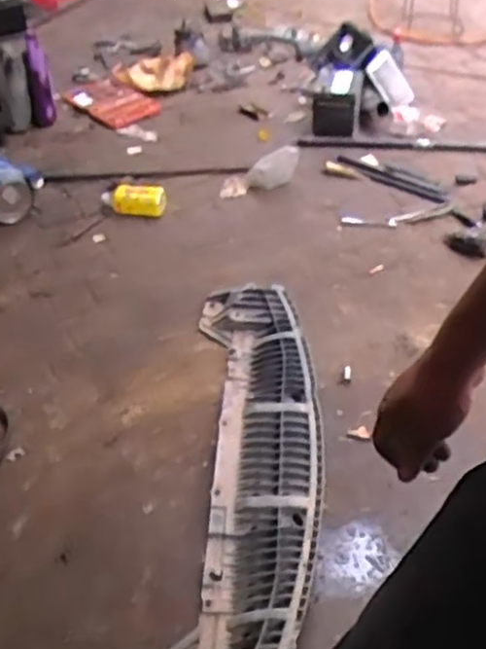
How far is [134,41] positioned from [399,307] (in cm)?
129.5

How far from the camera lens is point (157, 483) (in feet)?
4.900

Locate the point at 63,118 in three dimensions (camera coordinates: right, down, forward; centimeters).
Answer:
(-53.6, -61.8, 215.2)

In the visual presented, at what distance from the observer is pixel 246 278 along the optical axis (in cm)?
184.5

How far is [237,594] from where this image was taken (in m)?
1.310

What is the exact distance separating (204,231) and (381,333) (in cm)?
56.4

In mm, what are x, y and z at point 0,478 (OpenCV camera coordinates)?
(-495, 314, 1470)

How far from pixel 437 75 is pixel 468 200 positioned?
0.761 m

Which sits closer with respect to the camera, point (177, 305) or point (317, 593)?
point (317, 593)

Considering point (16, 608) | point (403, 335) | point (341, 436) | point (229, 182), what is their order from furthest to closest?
point (229, 182)
point (403, 335)
point (341, 436)
point (16, 608)

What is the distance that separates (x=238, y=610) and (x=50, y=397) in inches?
25.74

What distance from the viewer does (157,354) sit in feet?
5.658

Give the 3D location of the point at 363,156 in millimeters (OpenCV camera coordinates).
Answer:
(388, -542, 2272)

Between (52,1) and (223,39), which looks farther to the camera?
(223,39)

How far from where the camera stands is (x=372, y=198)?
7.012 feet

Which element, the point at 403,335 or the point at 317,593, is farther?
the point at 403,335

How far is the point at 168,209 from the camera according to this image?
2.025 m

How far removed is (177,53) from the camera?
7.339 feet

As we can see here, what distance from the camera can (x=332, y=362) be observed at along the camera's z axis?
1.698 metres

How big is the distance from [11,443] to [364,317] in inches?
34.94

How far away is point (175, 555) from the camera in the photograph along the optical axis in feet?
4.560

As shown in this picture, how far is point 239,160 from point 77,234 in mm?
563

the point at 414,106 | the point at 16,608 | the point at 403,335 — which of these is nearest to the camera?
the point at 16,608
